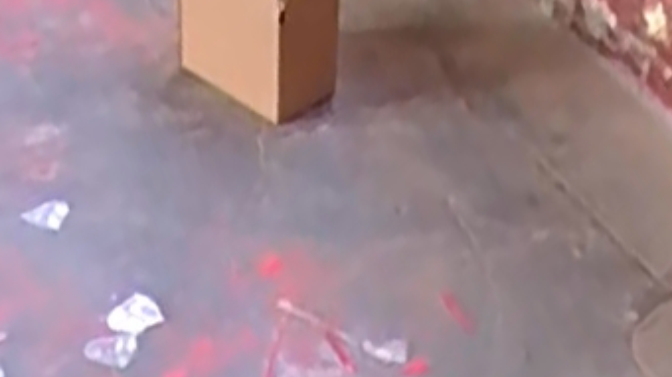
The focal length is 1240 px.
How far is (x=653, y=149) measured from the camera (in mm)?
1448

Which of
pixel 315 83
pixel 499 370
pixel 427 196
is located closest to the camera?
pixel 499 370

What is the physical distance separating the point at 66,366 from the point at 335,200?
1.088 feet

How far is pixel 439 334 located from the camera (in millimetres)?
1148

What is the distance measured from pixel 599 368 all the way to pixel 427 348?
153 millimetres

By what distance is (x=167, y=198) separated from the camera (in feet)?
4.388

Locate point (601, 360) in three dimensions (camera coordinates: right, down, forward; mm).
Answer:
(238, 155, 1125)

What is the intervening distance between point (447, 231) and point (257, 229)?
197mm

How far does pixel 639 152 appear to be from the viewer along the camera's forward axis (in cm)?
144.9

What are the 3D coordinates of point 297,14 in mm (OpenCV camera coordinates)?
(-42, -187, 1338)

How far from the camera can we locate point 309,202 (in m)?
1.257

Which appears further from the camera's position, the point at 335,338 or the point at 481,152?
the point at 481,152

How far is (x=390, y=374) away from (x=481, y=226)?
0.239 meters

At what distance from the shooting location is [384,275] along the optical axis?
1.206 m

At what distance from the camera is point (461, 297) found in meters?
1.191

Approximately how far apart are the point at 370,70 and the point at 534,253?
1.155 ft

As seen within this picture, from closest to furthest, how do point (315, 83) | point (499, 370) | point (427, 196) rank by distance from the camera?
point (499, 370) → point (427, 196) → point (315, 83)

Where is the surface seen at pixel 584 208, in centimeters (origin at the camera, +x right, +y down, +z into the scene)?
(26.0, 2.1, 131.9)

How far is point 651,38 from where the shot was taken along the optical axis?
4.805 ft

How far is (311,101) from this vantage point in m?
1.469

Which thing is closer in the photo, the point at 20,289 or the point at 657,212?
the point at 20,289

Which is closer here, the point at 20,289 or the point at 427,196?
the point at 20,289

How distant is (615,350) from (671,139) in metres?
0.390
